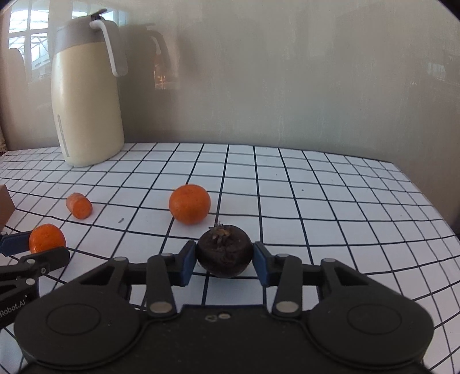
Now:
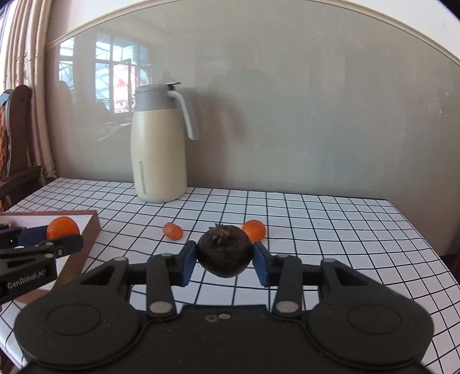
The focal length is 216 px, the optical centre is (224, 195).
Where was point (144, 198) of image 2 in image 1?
[69, 162]
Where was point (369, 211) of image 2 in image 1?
[372, 175]
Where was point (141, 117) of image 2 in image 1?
[58, 59]
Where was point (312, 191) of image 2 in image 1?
[294, 144]
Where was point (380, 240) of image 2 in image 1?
[394, 220]
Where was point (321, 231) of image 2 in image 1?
[305, 203]
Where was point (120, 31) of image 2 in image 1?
out of view
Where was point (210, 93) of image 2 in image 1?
[153, 22]
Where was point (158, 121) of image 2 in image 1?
[77, 60]
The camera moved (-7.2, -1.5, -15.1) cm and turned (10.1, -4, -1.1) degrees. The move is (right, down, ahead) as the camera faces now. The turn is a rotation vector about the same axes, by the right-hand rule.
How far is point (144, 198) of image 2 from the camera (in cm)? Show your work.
Same point in image 1: (69, 162)
Lens distortion: too large to triangulate
Depth ≈ 50.1 cm
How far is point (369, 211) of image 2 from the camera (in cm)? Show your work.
Same point in image 1: (372, 175)
Lens distortion: too large to triangulate
Depth ≈ 47.2 cm
